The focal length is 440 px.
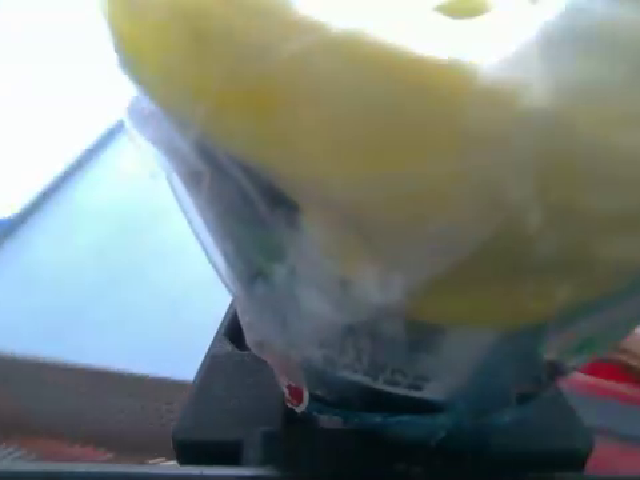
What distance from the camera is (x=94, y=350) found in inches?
14.06

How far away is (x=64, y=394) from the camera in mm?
352

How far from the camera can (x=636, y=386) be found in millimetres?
238

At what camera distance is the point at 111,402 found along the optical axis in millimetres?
345

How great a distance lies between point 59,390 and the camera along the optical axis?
352 mm

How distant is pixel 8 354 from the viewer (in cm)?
35.0

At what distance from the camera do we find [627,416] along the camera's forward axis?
0.816ft

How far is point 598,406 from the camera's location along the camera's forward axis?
0.254 m
